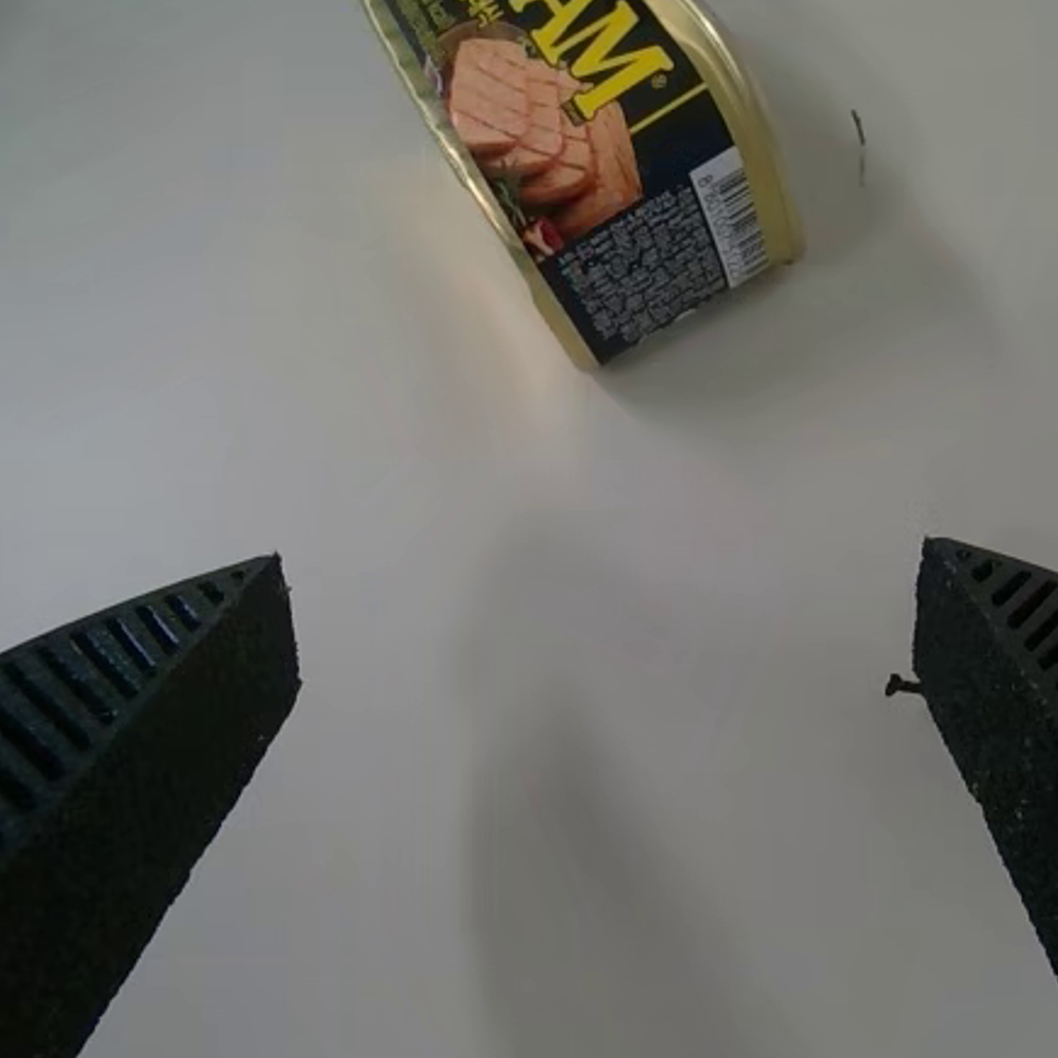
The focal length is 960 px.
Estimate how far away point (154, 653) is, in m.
0.10
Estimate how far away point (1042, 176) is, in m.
0.20
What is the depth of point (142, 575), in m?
0.21
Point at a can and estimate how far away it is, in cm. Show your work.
Pixel: (599, 120)
Edges: (467, 186), (727, 44)
Size in pixels = √((727 - 467)² + (186 - 44)²) = 296 px
Actual size ≈ 5.0 cm
Distance from the camera = focal length · actual size / size in pixels = 960 · 5.0 / 296 = 16.2 cm
